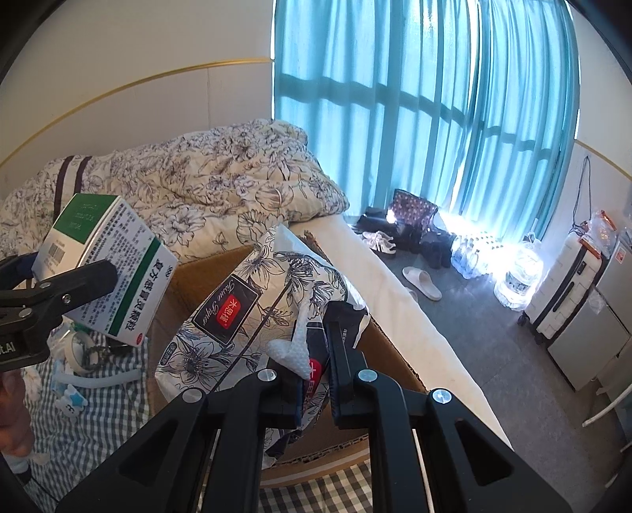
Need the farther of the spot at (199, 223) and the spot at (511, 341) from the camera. The spot at (511, 341), it's more distant.
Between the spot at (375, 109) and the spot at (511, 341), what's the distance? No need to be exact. About 159 cm.
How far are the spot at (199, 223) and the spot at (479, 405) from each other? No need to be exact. Roughly 66 cm in a straight line.
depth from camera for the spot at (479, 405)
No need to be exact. Roughly 27 cm from the viewpoint.
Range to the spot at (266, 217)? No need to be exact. Depth: 53 cm.
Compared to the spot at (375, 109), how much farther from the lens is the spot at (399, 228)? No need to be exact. Roughly 36 cm.
